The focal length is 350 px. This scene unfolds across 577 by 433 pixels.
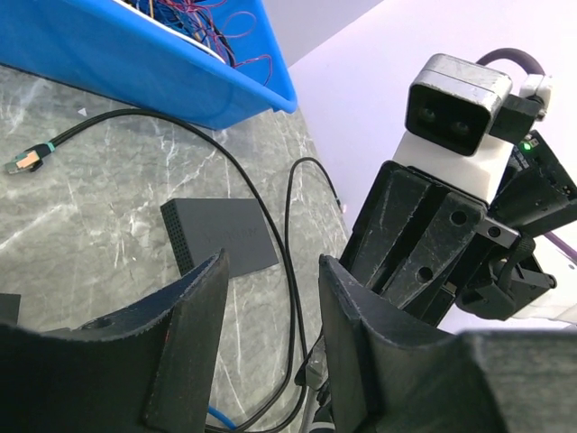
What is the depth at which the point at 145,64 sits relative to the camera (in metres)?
0.342

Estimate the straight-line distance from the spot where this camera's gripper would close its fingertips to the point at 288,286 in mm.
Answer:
405

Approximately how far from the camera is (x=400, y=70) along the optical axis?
80.0 cm

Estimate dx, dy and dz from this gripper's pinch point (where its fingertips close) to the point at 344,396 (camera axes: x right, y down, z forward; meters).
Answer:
(0.019, 0.024, -0.067)

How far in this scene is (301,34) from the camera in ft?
2.730

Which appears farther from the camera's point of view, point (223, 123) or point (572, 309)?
point (223, 123)

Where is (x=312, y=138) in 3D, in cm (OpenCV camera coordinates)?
(6.5, -20.9, 91.8)

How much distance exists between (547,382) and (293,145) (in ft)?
2.491

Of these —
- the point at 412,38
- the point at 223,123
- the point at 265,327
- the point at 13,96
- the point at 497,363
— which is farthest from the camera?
the point at 412,38

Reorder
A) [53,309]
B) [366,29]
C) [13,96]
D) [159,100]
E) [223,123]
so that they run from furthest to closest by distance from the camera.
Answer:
[366,29], [223,123], [159,100], [13,96], [53,309]

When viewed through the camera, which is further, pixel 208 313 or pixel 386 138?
pixel 386 138

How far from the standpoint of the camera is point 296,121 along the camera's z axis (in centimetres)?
84.2

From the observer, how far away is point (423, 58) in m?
0.774

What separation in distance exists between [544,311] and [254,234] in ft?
1.072

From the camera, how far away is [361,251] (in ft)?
0.616

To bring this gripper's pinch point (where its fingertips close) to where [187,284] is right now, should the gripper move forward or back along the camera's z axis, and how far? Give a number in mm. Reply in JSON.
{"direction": "back", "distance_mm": 44}

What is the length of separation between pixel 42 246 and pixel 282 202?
405 mm

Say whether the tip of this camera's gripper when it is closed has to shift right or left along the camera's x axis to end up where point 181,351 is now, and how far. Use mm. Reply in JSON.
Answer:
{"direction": "left", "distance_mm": 20}

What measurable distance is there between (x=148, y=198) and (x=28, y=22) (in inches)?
7.07

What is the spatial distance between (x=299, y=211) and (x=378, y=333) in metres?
0.608

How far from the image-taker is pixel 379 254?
0.605 feet

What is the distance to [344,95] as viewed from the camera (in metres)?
0.870

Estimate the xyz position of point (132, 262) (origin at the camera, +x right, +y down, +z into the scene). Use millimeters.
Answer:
(-149, 42, 339)

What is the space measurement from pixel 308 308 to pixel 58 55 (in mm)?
457

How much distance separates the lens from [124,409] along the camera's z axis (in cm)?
6.2

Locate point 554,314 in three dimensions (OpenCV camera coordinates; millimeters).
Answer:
(239, 85, 311)
